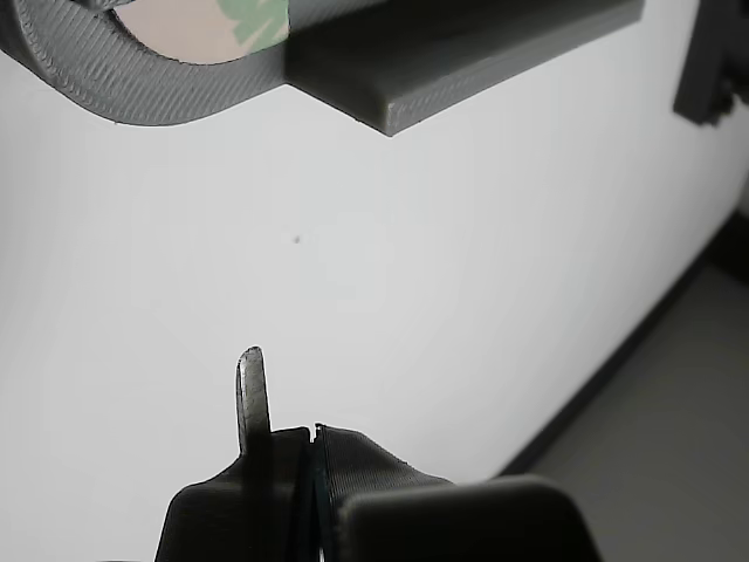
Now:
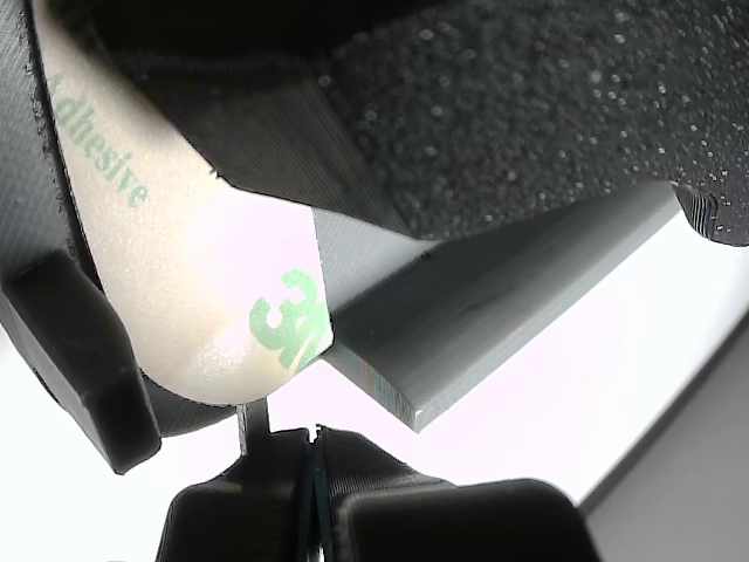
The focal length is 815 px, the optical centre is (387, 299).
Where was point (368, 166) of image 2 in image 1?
out of view
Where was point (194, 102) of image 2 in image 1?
out of view
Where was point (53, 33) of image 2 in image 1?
out of view
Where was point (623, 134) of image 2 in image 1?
out of view
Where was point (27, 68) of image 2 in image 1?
out of view
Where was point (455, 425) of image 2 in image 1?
[395, 319]
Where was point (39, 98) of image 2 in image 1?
out of view
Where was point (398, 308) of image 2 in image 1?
[365, 31]
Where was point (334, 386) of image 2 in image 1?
[275, 238]
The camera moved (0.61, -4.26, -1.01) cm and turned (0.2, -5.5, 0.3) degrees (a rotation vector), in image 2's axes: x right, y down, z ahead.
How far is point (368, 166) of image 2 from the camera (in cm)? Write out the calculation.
Match in image 1: out of view, so can't triangulate
Estimated depth ~ 6.1 cm
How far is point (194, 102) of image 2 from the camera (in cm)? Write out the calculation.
Match in image 1: out of view, so can't triangulate
Estimated depth ~ 6.2 cm
